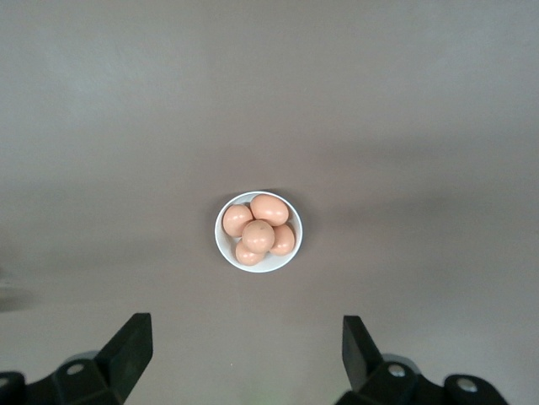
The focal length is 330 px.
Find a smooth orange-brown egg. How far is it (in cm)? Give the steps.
Position in the image: (285, 240)
Endpoints: (280, 255), (286, 224)
Size in the image = sqrt((286 - 280)**2 + (255 - 224)**2) = 32 px
Actual size ~ 4.3 cm
Depth = focal length * actual size / size in the image = 330 * 4.3 / 32 = 44.3 cm
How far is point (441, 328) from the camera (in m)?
0.548
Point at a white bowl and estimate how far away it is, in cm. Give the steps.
Position in the image: (272, 261)
Endpoints: (215, 231), (301, 231)
Size in the image = 301 - 215 = 86 px
Actual size ~ 12.0 cm
Depth = focal length * actual size / size in the image = 330 * 12.0 / 86 = 46.0 cm
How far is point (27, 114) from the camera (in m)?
0.437
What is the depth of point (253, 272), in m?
0.514
